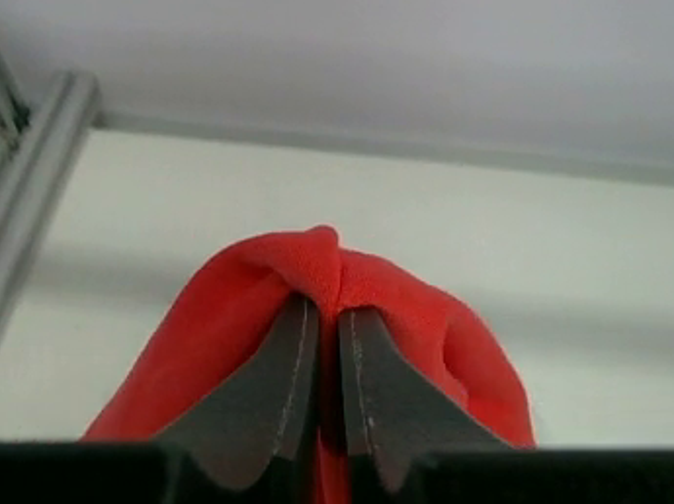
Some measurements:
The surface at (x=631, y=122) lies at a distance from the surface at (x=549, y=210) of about 4.4 inches.
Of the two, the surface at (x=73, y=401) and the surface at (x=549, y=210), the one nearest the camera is the surface at (x=73, y=401).
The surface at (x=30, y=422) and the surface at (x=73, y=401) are 1.4 inches apart.
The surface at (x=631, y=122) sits 27.7 inches from the camera.
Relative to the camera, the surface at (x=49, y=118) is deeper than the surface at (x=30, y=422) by 4.8 inches.
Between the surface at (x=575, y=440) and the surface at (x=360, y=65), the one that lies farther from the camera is the surface at (x=360, y=65).
